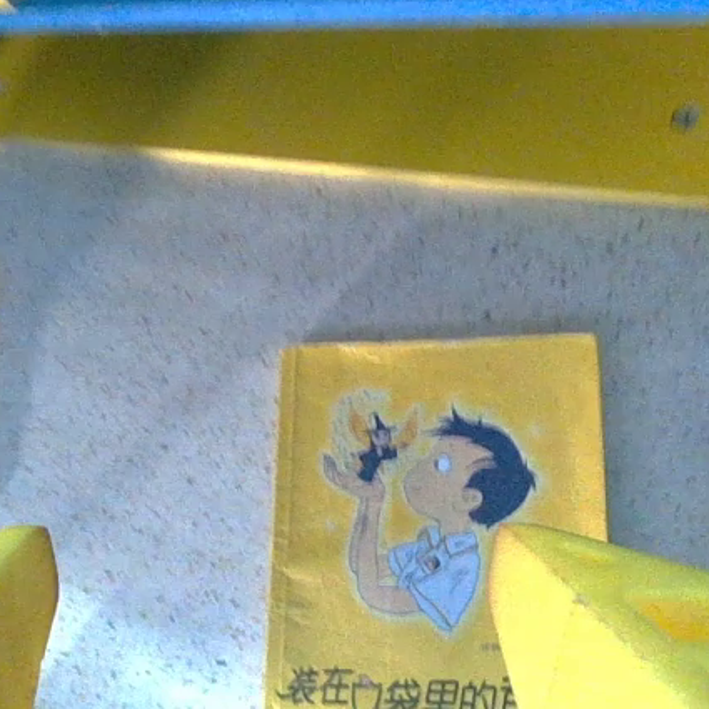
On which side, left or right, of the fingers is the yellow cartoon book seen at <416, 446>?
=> Right
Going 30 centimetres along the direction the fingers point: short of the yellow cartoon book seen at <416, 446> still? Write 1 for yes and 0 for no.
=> 0
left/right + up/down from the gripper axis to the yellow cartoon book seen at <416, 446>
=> 6.5 centimetres to the right, 10.5 centimetres down
